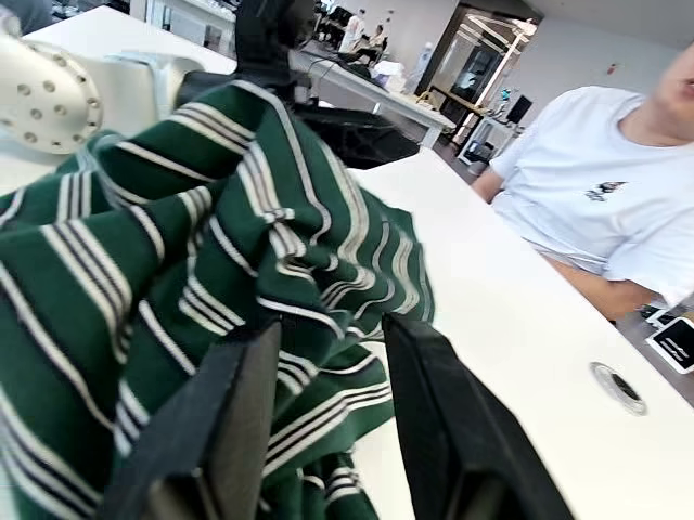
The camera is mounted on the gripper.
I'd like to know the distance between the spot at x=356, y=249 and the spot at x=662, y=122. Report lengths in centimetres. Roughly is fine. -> ~85cm
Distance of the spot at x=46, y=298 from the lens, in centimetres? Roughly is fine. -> It's roughly 8cm from the lens.
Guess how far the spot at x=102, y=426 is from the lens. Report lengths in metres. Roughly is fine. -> The camera is 0.08m from the spot at x=102, y=426.
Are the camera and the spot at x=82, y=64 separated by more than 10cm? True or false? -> true
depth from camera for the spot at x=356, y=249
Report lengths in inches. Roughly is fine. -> Looks like 5in.
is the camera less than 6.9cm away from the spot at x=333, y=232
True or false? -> false
